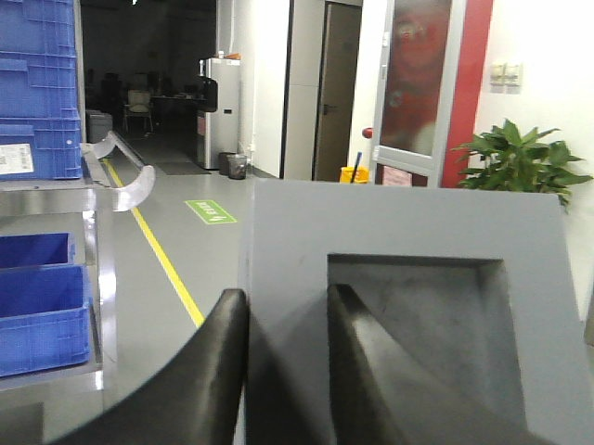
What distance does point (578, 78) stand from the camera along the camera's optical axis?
7.329ft

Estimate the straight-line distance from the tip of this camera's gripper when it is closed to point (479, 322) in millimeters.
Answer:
58

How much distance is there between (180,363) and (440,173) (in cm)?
284.5

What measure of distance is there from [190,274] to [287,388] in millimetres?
2714

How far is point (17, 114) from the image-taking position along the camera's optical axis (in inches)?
44.97

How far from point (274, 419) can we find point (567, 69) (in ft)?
8.747

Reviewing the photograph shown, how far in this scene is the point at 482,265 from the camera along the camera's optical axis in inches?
5.44

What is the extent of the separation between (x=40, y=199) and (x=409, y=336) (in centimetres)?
107.3

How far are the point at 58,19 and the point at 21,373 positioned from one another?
90.5 centimetres

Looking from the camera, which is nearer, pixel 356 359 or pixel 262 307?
pixel 356 359

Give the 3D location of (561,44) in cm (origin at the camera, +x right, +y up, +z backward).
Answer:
(136.2, 77.9, -229.9)

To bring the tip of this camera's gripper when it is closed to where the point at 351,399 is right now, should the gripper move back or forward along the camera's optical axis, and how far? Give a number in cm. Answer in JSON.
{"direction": "back", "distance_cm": 2.8}

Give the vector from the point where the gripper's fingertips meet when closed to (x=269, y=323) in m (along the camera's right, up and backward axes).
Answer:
(-0.004, 0.000, 0.006)

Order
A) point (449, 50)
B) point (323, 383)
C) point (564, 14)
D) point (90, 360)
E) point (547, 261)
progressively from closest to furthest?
point (323, 383) → point (547, 261) → point (90, 360) → point (564, 14) → point (449, 50)

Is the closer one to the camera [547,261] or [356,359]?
[356,359]

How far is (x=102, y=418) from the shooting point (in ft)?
0.211

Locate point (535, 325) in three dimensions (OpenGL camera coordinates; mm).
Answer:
(69, -34, -129)

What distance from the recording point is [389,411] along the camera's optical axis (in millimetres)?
67

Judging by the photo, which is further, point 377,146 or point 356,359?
point 377,146

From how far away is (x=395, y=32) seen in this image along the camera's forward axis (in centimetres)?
307.4

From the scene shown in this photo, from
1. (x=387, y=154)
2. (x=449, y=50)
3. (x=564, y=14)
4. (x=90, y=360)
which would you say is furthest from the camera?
(x=387, y=154)

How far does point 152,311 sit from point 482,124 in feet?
6.947

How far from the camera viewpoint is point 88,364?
4.070 ft

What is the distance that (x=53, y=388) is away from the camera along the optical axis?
116.7cm

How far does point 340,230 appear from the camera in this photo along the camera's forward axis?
126mm

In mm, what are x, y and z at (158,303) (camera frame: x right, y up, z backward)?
(-659, -522, -2377)

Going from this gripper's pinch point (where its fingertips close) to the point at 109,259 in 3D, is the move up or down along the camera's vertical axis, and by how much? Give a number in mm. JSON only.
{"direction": "down", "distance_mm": 112}
